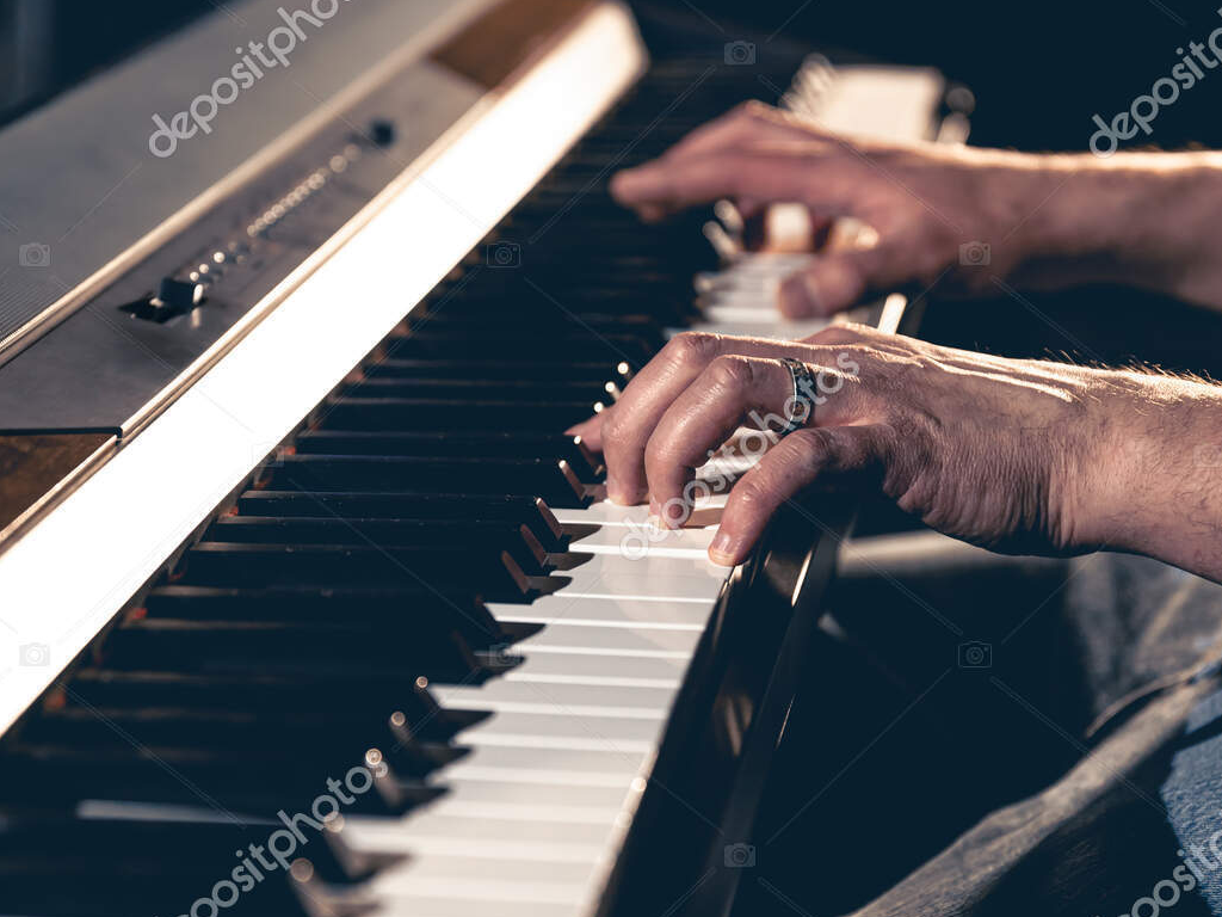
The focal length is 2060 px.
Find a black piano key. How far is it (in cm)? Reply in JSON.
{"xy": [357, 566], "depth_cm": 49.8}
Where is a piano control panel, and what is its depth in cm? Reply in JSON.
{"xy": [221, 269], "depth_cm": 59.5}
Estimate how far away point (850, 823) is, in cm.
66.4
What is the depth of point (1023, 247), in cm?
73.0
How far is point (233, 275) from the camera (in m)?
0.594
